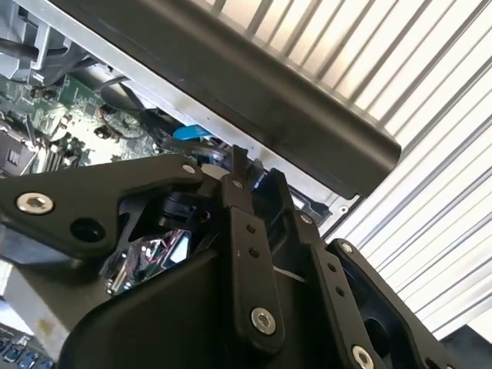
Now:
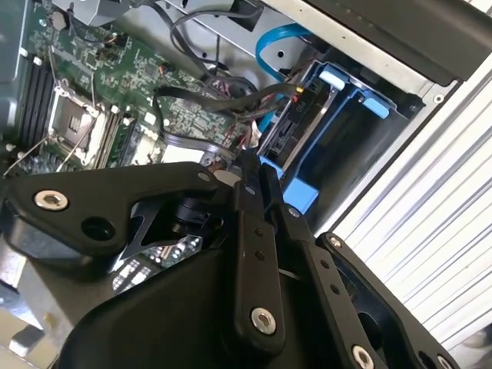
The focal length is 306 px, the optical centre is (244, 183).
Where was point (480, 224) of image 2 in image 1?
[414, 266]
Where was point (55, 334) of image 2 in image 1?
on the gripper
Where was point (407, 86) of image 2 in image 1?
[315, 195]
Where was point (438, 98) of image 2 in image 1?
[343, 209]
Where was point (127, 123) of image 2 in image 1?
[68, 163]
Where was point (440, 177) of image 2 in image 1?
[378, 223]
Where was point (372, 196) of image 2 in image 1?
hidden
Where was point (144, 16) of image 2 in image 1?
hidden
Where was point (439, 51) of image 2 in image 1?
[341, 169]
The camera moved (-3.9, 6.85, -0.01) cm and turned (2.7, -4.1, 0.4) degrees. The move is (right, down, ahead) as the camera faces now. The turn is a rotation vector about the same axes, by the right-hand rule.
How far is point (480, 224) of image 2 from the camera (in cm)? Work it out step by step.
Match in image 1: (414, 266)
Lens distortion: small
Without the rotation = (414, 266) rotated by (-2.7, 4.1, -0.4) degrees = (447, 284)
Parallax in y = 284 − 224 = 60 px
Pixels from centre = 284 − 183 = 101 px
Depth = (focal length × move down − pixels from centre × move ahead) / parallax = (306 × 6.85 − 101 × (-0.01)) / 60 = (2096.1 − (-1.01)) / 60 = 2097.11 / 60 = 35.0 cm
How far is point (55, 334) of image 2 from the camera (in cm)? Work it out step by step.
Match in image 1: it moves with the camera, so can't triangulate
Estimated depth ≈ 6.3 cm
